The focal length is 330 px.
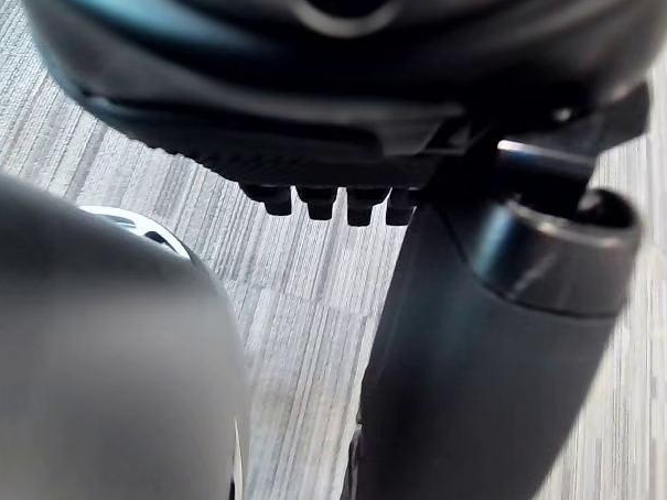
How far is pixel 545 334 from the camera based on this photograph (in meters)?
0.042

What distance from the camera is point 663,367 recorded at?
92.6 cm

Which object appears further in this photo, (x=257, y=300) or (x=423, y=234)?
(x=257, y=300)

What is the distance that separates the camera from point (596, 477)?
0.744 meters

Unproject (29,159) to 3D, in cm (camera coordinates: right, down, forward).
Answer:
(-42.7, -12.7, 47.9)

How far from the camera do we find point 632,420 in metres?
0.832

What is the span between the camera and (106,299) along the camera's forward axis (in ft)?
0.368

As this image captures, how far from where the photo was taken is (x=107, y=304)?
0.112m

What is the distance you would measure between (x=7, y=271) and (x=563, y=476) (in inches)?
39.69

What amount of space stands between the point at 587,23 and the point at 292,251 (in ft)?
1.832

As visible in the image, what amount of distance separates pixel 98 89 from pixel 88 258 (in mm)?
86

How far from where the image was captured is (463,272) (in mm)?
44

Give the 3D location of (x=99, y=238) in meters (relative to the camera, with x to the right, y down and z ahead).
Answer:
(-0.081, -0.004, 0.118)

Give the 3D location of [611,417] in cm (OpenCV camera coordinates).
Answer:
(71.7, 43.4, 80.2)

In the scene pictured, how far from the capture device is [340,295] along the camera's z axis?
59.9 cm

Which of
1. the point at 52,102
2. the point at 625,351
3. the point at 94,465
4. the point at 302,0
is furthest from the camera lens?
the point at 625,351

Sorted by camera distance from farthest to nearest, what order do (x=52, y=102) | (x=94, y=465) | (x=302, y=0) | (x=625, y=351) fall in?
(x=625, y=351), (x=52, y=102), (x=94, y=465), (x=302, y=0)

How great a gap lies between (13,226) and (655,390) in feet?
4.462

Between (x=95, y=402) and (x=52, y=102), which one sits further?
(x=52, y=102)

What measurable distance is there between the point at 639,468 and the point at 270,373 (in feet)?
3.384

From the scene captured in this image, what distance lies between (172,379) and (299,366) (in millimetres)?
431

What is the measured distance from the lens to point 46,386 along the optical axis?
0.086m
